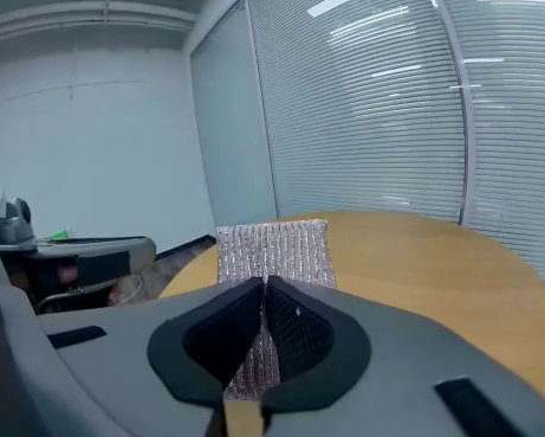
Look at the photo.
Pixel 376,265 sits 429 mm from the camera.
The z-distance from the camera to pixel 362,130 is 723 mm.
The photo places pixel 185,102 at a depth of 1682 mm.
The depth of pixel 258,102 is 1072 mm.
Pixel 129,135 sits 1419 mm from the camera.
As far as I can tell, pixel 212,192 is 1930 mm from the camera.
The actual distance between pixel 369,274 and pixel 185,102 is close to 2325 mm.
